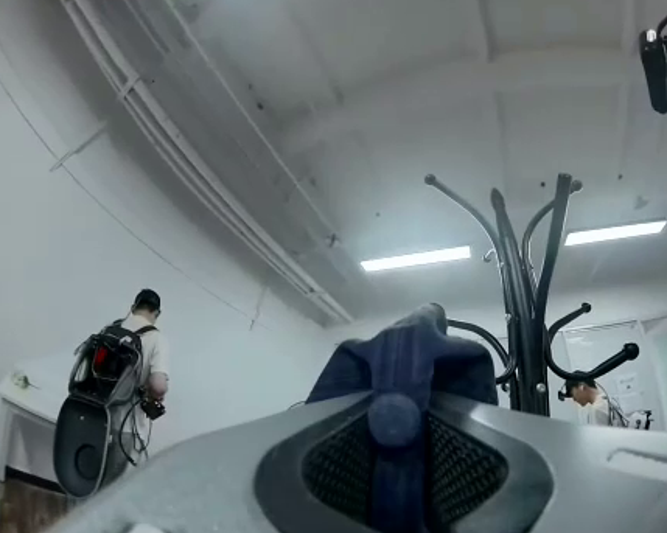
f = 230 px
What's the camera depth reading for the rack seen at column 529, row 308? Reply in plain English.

0.24 metres from the camera.

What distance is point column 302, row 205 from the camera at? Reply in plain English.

Estimated at 3.05 metres.

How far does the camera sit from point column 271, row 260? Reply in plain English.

Looks like 2.78 metres.

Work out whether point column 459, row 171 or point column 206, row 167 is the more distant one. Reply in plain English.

Farther: point column 459, row 171

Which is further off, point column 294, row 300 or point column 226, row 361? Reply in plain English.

It's point column 294, row 300.

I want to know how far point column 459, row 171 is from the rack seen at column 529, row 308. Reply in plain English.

About 2.71 metres apart.

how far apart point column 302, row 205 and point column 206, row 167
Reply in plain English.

Around 1.30 metres, point to point.

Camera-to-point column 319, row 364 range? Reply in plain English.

That's 3.72 metres.

